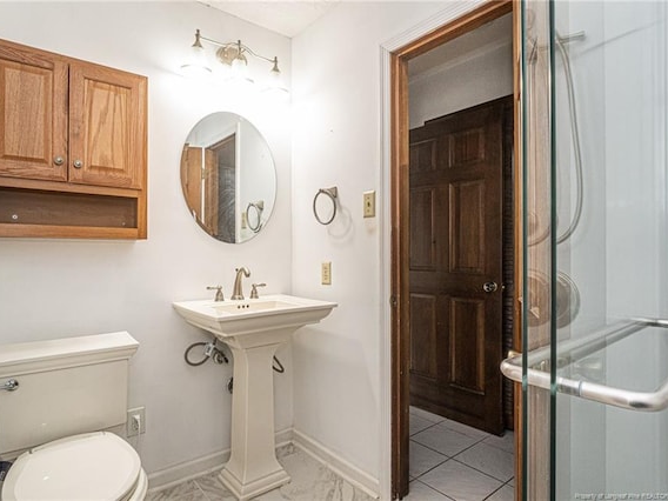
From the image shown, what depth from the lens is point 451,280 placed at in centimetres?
277

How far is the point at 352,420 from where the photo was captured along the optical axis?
203cm

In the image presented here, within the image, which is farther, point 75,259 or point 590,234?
point 75,259

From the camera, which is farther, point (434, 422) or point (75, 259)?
point (434, 422)

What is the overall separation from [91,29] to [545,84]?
6.60 feet

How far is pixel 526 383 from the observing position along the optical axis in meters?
0.56

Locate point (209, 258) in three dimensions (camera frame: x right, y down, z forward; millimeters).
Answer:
(-692, 42, 2128)

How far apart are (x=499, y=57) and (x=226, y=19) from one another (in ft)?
5.85

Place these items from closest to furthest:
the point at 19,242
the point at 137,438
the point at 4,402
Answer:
the point at 4,402, the point at 19,242, the point at 137,438

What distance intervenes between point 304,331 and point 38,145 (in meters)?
1.61

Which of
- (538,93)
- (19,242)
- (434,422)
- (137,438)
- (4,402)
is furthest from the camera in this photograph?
(434,422)

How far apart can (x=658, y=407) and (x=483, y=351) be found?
2180 millimetres

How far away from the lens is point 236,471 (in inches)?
76.1

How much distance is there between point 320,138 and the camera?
2251mm

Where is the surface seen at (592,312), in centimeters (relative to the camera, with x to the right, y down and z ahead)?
(42, 10, 64)

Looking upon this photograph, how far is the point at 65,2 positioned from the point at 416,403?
127 inches

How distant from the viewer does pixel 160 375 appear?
76.4 inches

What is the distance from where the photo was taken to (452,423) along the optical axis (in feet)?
8.92

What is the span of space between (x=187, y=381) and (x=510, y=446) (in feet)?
6.41

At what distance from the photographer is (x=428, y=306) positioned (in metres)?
2.91

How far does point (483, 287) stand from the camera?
2.58m

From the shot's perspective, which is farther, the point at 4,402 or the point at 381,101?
the point at 381,101

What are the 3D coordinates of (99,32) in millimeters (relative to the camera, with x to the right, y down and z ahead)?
(-1094, -1017, 1769)
